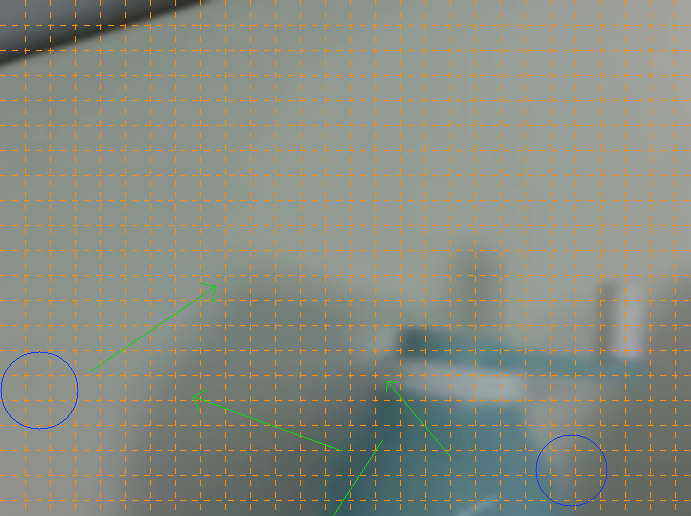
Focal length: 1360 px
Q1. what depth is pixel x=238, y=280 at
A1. ~396 mm

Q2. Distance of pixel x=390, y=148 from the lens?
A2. ~397 mm

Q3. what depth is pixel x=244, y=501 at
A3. ~392 mm

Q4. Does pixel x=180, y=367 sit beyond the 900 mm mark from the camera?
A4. no

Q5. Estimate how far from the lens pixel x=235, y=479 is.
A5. ~393 mm

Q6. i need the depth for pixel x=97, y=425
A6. ~395 mm

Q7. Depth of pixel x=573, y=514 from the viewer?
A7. ~388 mm

